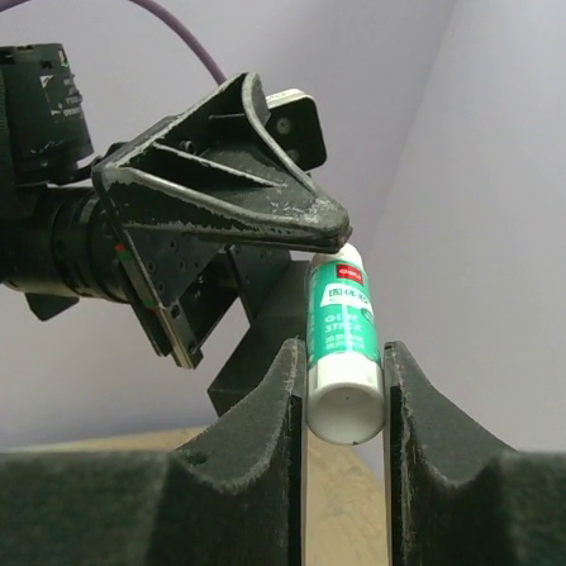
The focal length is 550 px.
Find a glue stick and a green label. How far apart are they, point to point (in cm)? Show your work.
Glue stick: pixel (346, 396), depth ≈ 11.2 cm
Green label: pixel (342, 331), depth ≈ 13.5 cm
Difference across the image ≈ 1.2 cm
Depth difference = 13.5 - 11.2 = 2.3 cm
Straight-line distance = √(difference across the image² + depth difference²) = √(1.2² + 2.3²) = 2.6 cm
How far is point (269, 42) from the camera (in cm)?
70.0
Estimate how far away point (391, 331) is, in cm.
90.0
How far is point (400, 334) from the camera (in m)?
0.882
